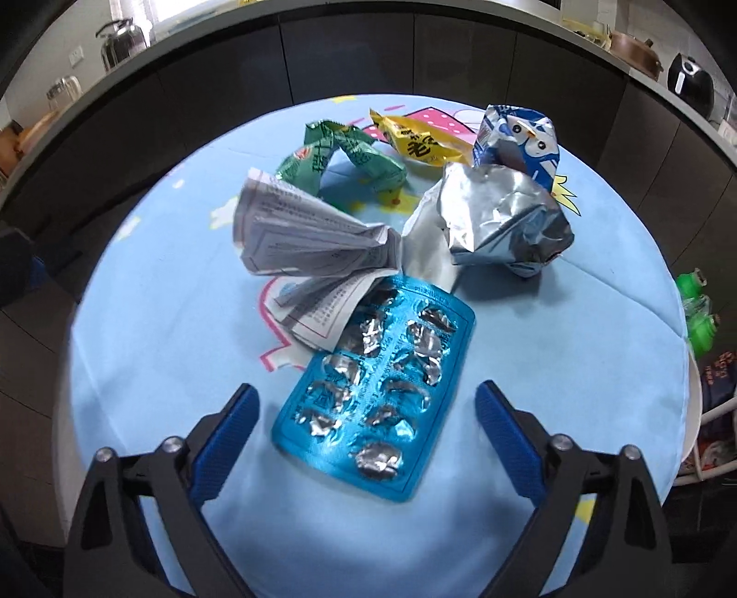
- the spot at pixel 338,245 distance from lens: 119 mm.
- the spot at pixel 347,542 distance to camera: 88 mm.
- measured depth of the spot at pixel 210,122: 566 mm.
